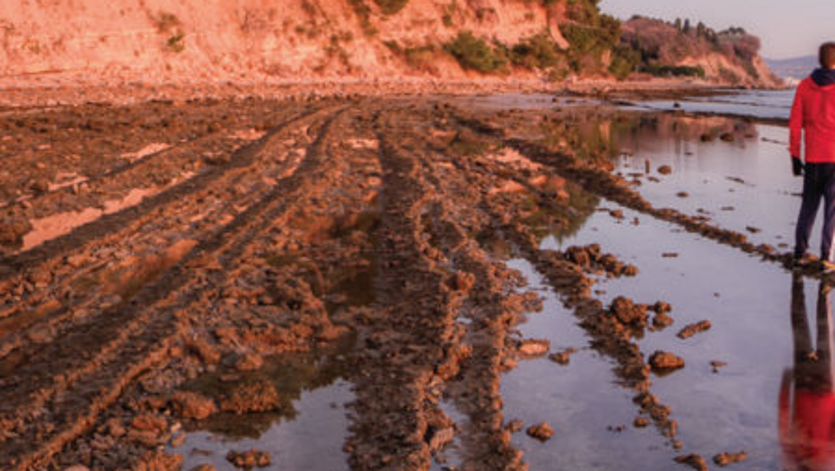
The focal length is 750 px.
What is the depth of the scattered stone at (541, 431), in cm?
393.2
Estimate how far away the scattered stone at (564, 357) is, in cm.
500.2
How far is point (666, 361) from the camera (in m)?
4.926
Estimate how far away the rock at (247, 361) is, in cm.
473.0
